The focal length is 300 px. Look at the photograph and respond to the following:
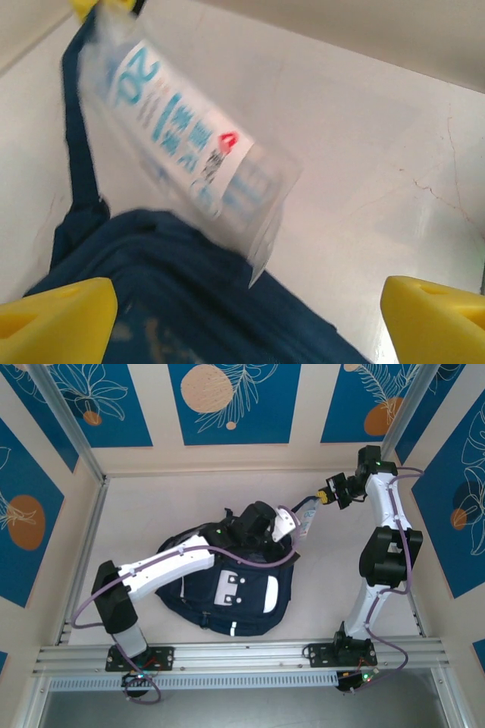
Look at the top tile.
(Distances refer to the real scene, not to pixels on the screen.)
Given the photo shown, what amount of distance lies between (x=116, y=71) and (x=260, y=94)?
0.28 metres

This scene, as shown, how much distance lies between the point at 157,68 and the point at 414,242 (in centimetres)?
32.6

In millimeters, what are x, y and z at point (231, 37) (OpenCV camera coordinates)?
(-19, -235, 488)

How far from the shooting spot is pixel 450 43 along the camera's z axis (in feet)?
1.50

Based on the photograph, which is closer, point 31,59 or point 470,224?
point 470,224

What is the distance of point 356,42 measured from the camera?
1.653 ft

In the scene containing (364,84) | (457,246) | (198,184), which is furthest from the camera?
(364,84)

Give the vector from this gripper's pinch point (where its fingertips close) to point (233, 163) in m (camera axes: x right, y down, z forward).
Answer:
(-0.006, -0.043, 0.044)

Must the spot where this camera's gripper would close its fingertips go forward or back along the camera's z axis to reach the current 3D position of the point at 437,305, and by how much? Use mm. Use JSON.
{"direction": "back", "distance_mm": 23}

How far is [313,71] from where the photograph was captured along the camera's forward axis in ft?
1.49

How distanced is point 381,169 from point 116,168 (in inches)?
13.36

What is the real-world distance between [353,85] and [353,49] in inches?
3.98

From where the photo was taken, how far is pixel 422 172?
37.6 cm

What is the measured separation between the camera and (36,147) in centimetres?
39.6

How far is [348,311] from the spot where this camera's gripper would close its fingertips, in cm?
25.8

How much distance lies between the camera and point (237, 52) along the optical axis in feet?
1.55

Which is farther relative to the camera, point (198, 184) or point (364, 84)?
point (364, 84)

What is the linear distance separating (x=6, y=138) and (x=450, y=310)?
0.51 metres

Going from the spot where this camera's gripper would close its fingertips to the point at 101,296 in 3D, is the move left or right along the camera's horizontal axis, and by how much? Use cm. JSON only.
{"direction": "left", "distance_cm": 4.3}

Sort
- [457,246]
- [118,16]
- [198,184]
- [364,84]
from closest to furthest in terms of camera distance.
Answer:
[198,184] < [118,16] < [457,246] < [364,84]

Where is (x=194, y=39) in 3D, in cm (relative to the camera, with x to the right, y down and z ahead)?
(-8.0, -23.1, 48.7)

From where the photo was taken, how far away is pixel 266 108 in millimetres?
423

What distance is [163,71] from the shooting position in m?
0.17

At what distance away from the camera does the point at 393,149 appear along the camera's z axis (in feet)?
1.28

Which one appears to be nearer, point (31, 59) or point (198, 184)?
point (198, 184)

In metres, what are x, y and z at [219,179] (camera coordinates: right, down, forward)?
(-0.011, 0.000, 0.144)

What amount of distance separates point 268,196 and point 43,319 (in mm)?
89
